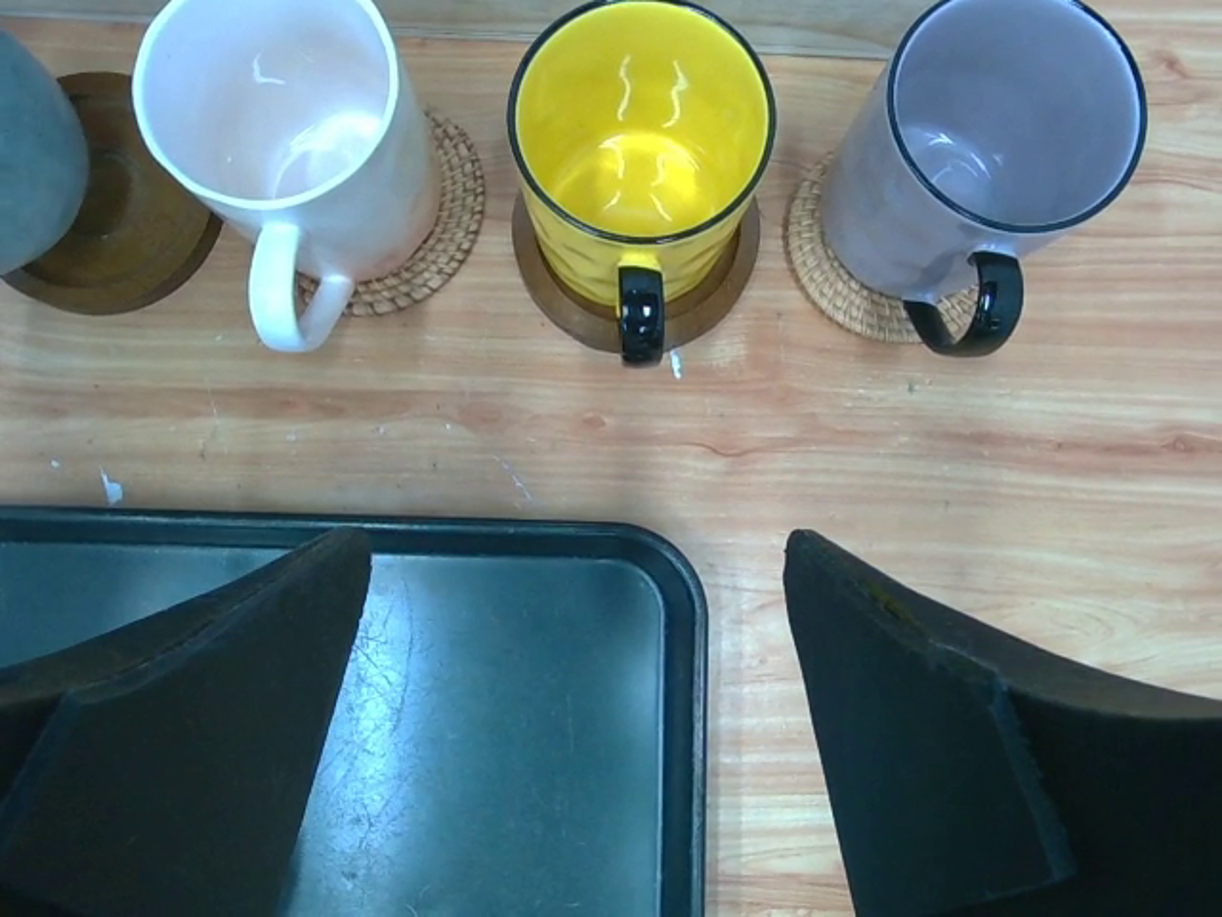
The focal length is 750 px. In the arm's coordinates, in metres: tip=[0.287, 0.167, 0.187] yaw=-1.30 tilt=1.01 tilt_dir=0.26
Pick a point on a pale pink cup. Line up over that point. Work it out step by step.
Pale pink cup: pixel (277, 106)
Where the gripper would land: (586, 558)
Offset right in the picture: about -0.125 m
Offset up in the picture: about 0.180 m
Picture right, in the arm's axes = (cos(yaw), sin(yaw)) = (cos(-1.30), sin(-1.30)) = (0.267, -0.964)
Picture up, in the arm's axes = (-sin(yaw), cos(yaw)) = (0.964, 0.267)
Move = offset right * picture right + offset up * picture up = -0.125 * (0.267, -0.964) + 0.180 * (0.964, 0.267) = (0.140, 0.169) m
Target = tip + move = (0.287, 0.167) + (0.140, 0.169) = (0.427, 0.336) m
Distance to move = sqrt(0.140^2 + 0.169^2) = 0.219 m
Already lined up (within 0.02 m)? 0.219 >= 0.02, so no
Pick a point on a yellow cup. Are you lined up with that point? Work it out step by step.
Yellow cup: pixel (642, 109)
Where the gripper would land: (586, 558)
Offset right in the picture: about 0.022 m
Offset up in the picture: about 0.176 m
Picture right, in the arm's axes = (cos(yaw), sin(yaw)) = (cos(-1.30), sin(-1.30)) = (0.267, -0.964)
Picture up, in the arm's axes = (-sin(yaw), cos(yaw)) = (0.964, 0.267)
Move = offset right * picture right + offset up * picture up = 0.022 * (0.267, -0.964) + 0.176 * (0.964, 0.267) = (0.176, 0.026) m
Target = tip + move = (0.287, 0.167) + (0.176, 0.026) = (0.463, 0.193) m
Distance to move = sqrt(0.176^2 + 0.026^2) = 0.178 m
Lined up (within 0.02 m)? 0.178 >= 0.02, so no
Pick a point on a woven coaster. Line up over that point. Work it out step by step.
Woven coaster: pixel (447, 247)
Where the gripper would land: (586, 558)
Offset right in the picture: about -0.063 m
Offset up in the picture: about 0.137 m
Picture right, in the arm's axes = (cos(yaw), sin(yaw)) = (cos(-1.30), sin(-1.30)) = (0.267, -0.964)
Picture up, in the arm's axes = (-sin(yaw), cos(yaw)) = (0.964, 0.267)
Move = offset right * picture right + offset up * picture up = -0.063 * (0.267, -0.964) + 0.137 * (0.964, 0.267) = (0.115, 0.097) m
Target = tip + move = (0.287, 0.167) + (0.115, 0.097) = (0.402, 0.264) m
Distance to move = sqrt(0.115^2 + 0.097^2) = 0.150 m
Already lined up (within 0.02 m)? 0.150 >= 0.02, so no
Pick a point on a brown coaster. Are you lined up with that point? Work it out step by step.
Brown coaster: pixel (142, 234)
Where the gripper would land: (586, 558)
Offset right in the picture: about -0.197 m
Offset up in the picture: about 0.142 m
Picture right, in the arm's axes = (cos(yaw), sin(yaw)) = (cos(-1.30), sin(-1.30)) = (0.267, -0.964)
Picture up, in the arm's axes = (-sin(yaw), cos(yaw)) = (0.964, 0.267)
Move = offset right * picture right + offset up * picture up = -0.197 * (0.267, -0.964) + 0.142 * (0.964, 0.267) = (0.084, 0.228) m
Target = tip + move = (0.287, 0.167) + (0.084, 0.228) = (0.371, 0.395) m
Distance to move = sqrt(0.084^2 + 0.228^2) = 0.243 m
Lined up (within 0.02 m)? 0.243 >= 0.02, so no
